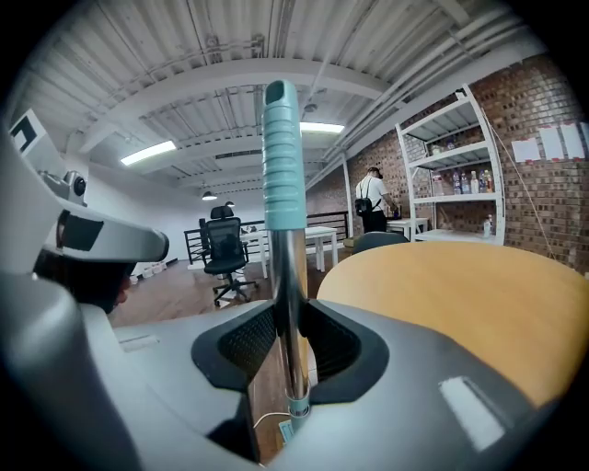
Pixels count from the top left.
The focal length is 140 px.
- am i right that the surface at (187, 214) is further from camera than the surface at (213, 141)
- Yes.
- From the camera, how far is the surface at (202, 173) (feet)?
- 14.0 ft.
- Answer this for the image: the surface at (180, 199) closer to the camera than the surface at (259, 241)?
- No.
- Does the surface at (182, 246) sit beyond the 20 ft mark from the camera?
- No.
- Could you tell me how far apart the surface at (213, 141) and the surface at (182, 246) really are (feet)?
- 12.9 ft.
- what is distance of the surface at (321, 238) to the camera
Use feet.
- 7.2 ft.
